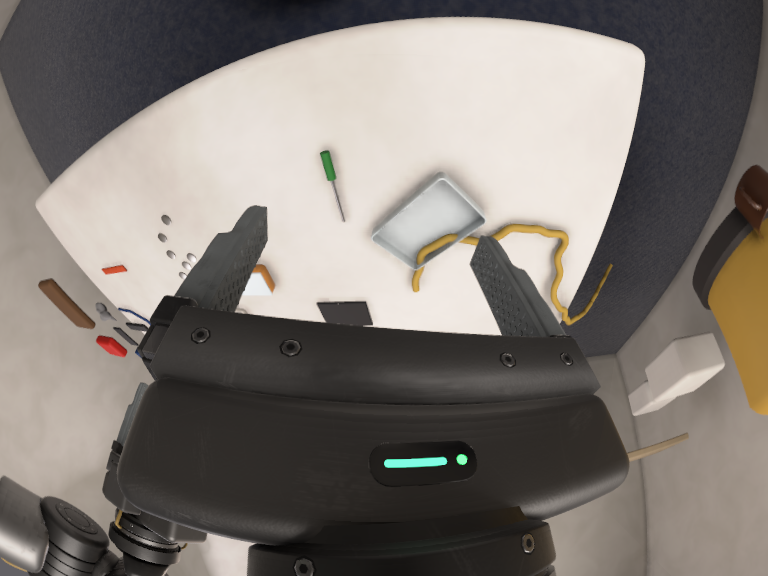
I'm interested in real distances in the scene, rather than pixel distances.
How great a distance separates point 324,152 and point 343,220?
0.447 feet

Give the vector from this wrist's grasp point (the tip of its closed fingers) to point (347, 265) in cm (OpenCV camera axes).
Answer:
(-7.4, -2.1, 48.3)

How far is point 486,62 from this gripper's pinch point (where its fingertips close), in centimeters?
34.9

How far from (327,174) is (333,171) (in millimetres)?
11

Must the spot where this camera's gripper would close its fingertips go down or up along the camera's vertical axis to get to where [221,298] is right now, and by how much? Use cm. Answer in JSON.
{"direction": "down", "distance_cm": 3.0}

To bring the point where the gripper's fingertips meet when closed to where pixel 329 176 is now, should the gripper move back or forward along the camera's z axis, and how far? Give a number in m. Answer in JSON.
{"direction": "forward", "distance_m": 0.305}

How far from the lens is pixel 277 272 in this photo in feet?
2.196

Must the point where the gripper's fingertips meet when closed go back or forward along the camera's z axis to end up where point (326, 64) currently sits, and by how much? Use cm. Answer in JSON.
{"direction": "forward", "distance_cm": 17.7}

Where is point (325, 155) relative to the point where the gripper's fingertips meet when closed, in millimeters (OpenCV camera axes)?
(-87, -179, 277)

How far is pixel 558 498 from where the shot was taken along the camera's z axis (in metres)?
0.040

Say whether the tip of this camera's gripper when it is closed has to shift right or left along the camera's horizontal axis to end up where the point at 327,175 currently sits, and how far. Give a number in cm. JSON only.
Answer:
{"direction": "left", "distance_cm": 8.7}

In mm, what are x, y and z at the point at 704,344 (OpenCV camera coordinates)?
(1301, 229, 688)

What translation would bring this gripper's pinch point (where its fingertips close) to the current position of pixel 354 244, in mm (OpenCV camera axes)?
(-54, -59, 436)

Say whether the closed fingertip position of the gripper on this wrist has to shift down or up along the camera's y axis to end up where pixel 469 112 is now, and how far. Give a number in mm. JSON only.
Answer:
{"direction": "up", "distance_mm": 226}

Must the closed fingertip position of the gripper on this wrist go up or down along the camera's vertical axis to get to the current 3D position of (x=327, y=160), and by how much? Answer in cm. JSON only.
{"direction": "up", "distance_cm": 17.3}

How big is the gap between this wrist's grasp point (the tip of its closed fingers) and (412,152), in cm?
33.7

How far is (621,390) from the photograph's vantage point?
6.885ft

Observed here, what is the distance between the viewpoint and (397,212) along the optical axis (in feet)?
1.613

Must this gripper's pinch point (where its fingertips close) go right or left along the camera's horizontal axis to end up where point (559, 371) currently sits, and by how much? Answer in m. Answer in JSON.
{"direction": "right", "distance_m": 0.050}
